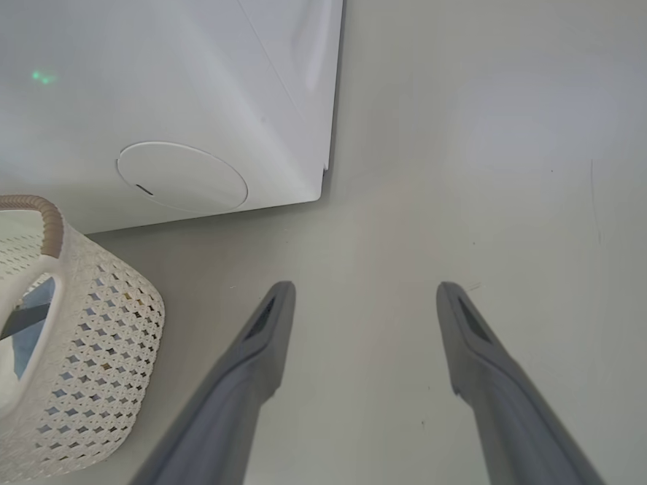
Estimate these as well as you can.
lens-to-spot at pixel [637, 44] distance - 29.1 cm.
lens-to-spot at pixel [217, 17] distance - 19.7 cm.
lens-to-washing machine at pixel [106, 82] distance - 21.9 cm.
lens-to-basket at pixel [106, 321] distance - 29.2 cm.
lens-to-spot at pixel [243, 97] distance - 22.2 cm.
